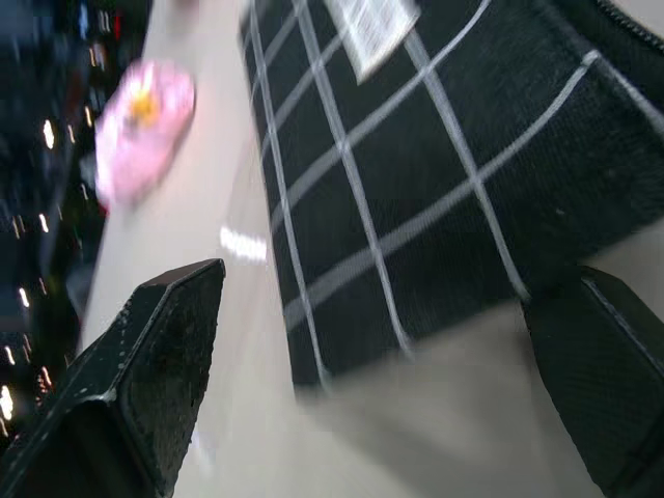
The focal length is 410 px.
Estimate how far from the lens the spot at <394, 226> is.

10.5 cm

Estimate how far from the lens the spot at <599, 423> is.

6.7 cm

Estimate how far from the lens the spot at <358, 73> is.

13.1 cm

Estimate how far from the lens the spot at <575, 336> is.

7.2 cm

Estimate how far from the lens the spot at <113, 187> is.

39.1 cm

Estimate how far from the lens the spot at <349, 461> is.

12.1 cm

